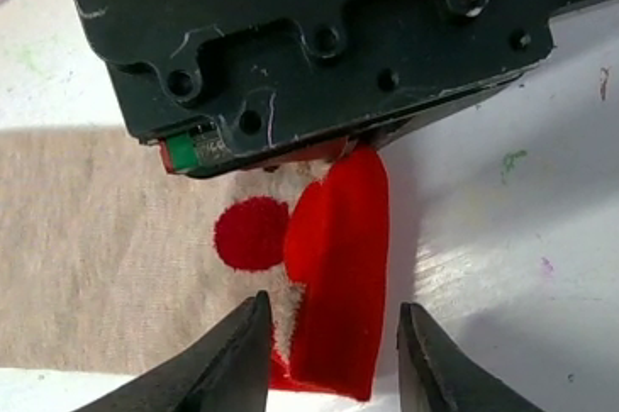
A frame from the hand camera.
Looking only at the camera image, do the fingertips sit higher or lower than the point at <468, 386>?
Higher.

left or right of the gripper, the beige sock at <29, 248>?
left

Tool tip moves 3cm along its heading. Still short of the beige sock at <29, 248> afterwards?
Yes.

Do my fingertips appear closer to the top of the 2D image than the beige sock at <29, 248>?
No.

